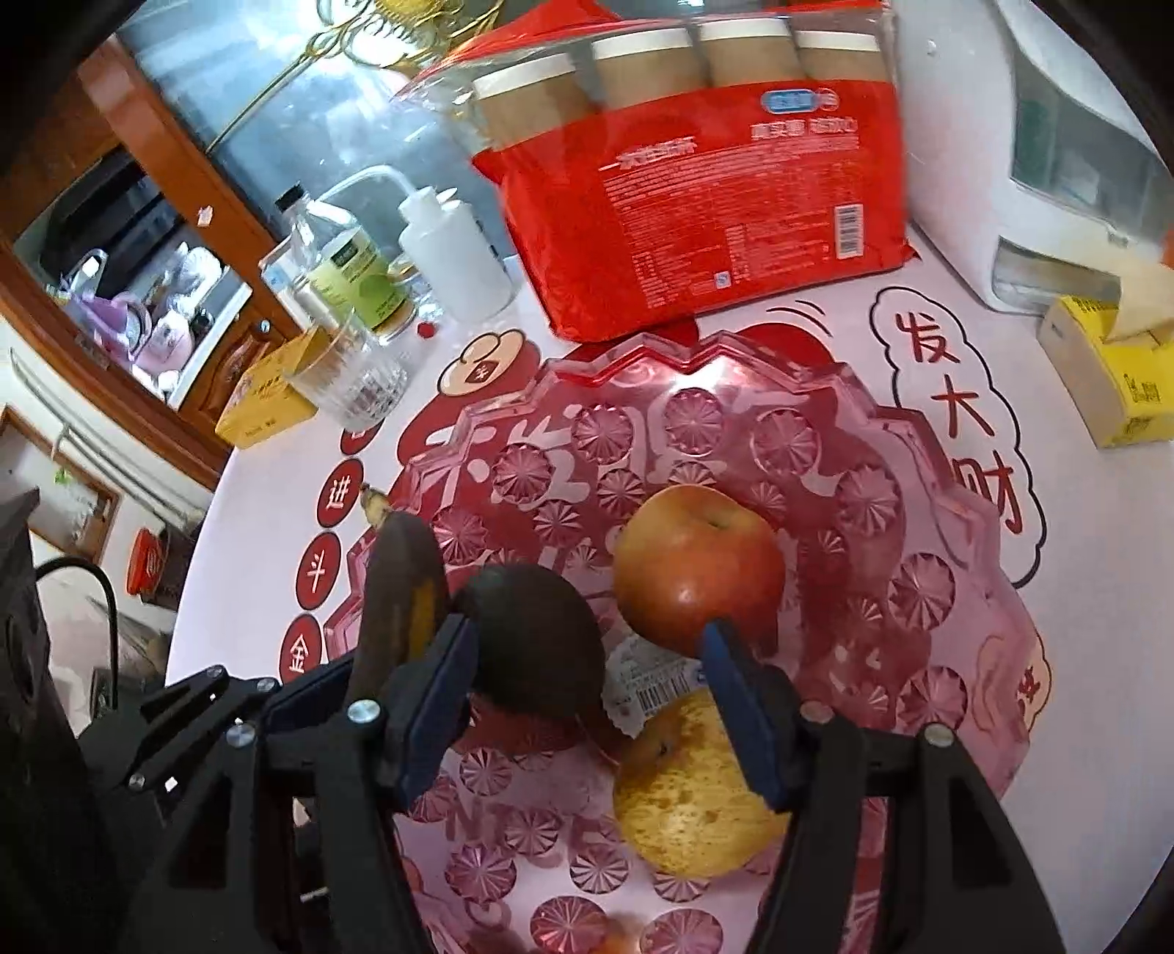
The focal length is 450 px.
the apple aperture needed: 65 millimeters.
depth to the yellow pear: 109 millimeters.
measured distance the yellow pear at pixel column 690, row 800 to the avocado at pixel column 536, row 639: 71 millimeters.
